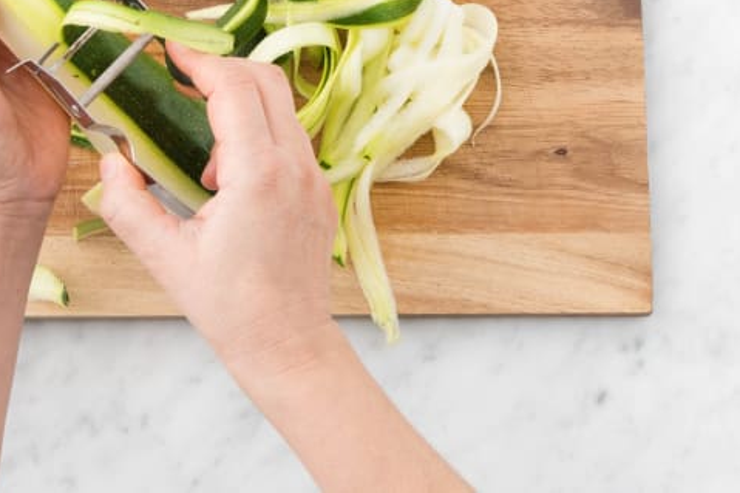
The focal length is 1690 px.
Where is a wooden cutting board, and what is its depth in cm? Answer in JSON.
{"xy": [546, 50], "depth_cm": 84.0}
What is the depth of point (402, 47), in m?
0.813
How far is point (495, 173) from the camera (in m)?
0.836
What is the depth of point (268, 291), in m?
0.667
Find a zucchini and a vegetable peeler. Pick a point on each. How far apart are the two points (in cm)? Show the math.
Zucchini: at (40, 8), depth ≈ 73.3 cm
Vegetable peeler: at (96, 88), depth ≈ 72.0 cm
Gap in the image plane ≈ 4.3 cm
Depth gap = 73.3 − 72.0 = 1.3 cm
Total distance = √(gap in the image plane² + depth gap²) = √(4.3² + 1.3²) = 4.5 cm
